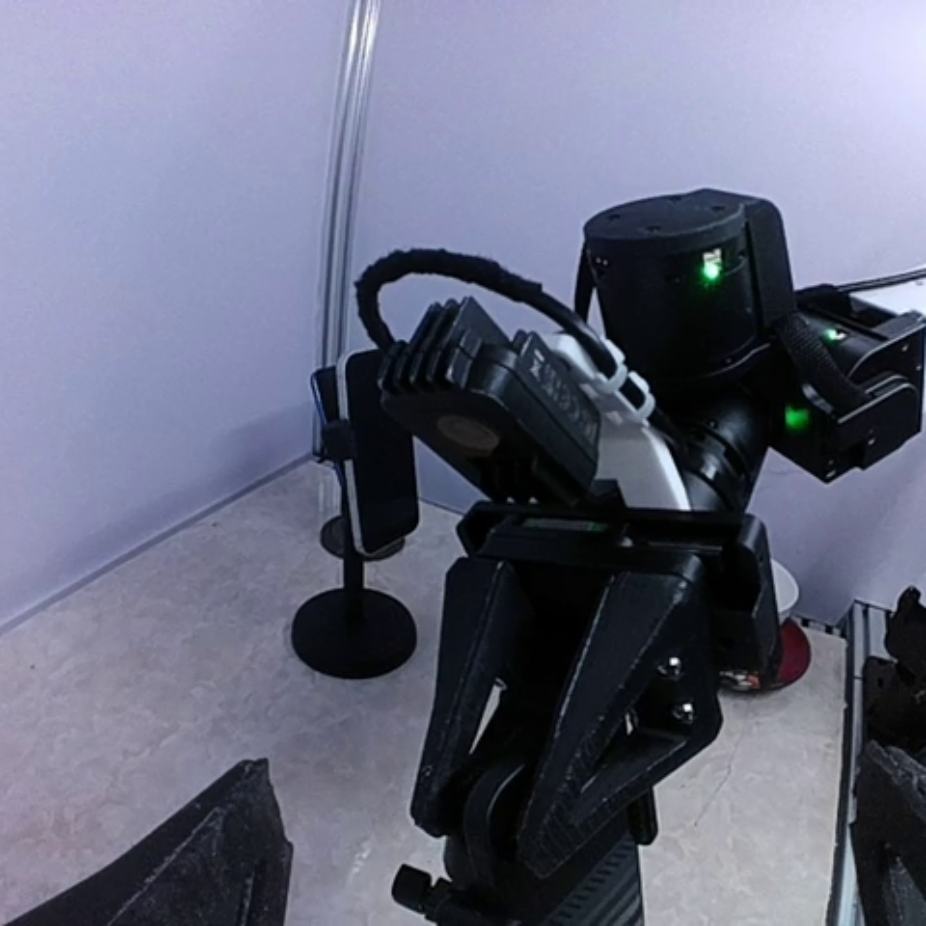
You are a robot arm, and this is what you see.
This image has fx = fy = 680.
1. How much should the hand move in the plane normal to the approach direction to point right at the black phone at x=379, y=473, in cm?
12.9 centimeters to the left and 12.9 centimeters down
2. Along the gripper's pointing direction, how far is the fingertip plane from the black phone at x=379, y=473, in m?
0.364 meters
